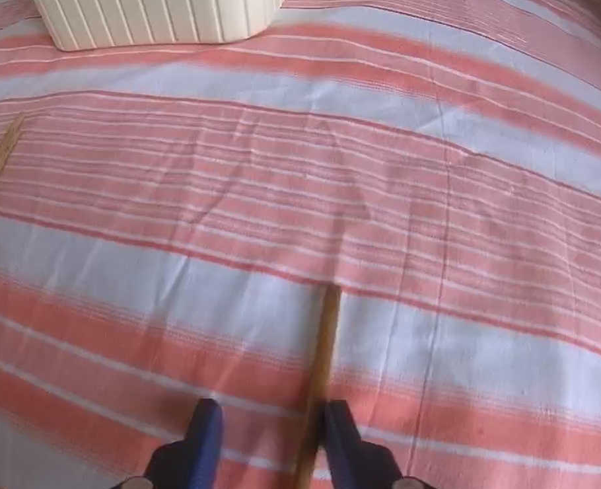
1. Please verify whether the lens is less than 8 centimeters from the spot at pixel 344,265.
No.
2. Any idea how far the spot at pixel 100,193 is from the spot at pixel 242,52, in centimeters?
~11.1 centimeters.
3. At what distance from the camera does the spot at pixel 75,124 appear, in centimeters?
~18.4 centimeters.
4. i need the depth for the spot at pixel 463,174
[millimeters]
~165 millimeters.
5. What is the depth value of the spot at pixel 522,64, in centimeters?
~21.3 centimeters.
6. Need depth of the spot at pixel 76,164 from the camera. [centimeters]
~17.0 centimeters.
